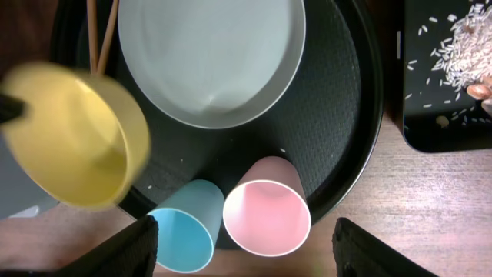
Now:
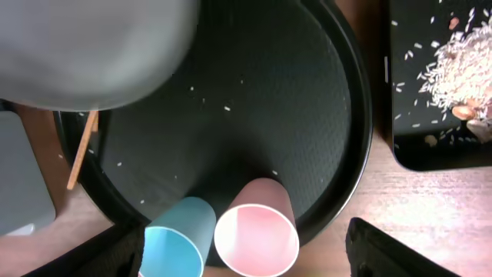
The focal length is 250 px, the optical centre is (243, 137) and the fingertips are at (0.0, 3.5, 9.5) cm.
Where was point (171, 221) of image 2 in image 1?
[179, 204]
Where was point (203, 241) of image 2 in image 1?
[212, 222]
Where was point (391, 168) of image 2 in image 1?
[400, 151]
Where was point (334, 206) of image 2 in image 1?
[340, 189]
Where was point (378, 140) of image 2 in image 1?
[387, 122]
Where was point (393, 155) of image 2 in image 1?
[403, 136]
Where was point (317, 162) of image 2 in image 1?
[327, 137]
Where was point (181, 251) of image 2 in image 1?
[190, 231]
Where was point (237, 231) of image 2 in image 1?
[246, 207]
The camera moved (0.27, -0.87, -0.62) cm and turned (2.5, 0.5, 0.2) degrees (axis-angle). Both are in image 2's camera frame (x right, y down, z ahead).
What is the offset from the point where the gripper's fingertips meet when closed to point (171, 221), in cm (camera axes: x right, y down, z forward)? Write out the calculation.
In image 1: (179, 204)
Lens distortion: small
Without the rotation = (179, 204) rotated by (-2.5, -0.5, -0.2) degrees = (176, 216)
Shift in x = 176 - 171 = 5 px, too small to triangulate
Depth: about 24.7 cm
Right of the camera = (x - centre x) * depth / focal length = (171 - 243) * 24.7 / 250 = -7.1 cm
Down from the camera = (y - centre y) * depth / focal length = (221 - 137) * 24.7 / 250 = 8.3 cm
Offset = (right, down, depth) - fingertips = (-7.1, 8.3, 24.7) - (0.0, 3.5, 9.5) = (-7.1, 4.8, 15.2) cm
Would closing now pinch that exact spot? no
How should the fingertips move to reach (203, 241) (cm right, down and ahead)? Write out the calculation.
In image 1: (212, 222)
Lens distortion: small
Without the rotation = (212, 222) rotated by (-2.5, -0.5, -0.2) degrees = (210, 235)
Shift in x = 210 - 203 = 7 px, too small to triangulate
Depth: about 24.7 cm
Right of the camera = (x - centre x) * depth / focal length = (203 - 243) * 24.7 / 250 = -4.0 cm
Down from the camera = (y - centre y) * depth / focal length = (241 - 137) * 24.7 / 250 = 10.3 cm
Offset = (right, down, depth) - fingertips = (-4.0, 10.3, 24.7) - (0.0, 3.5, 9.5) = (-4.0, 6.8, 15.2) cm
Would closing now pinch that exact spot? no
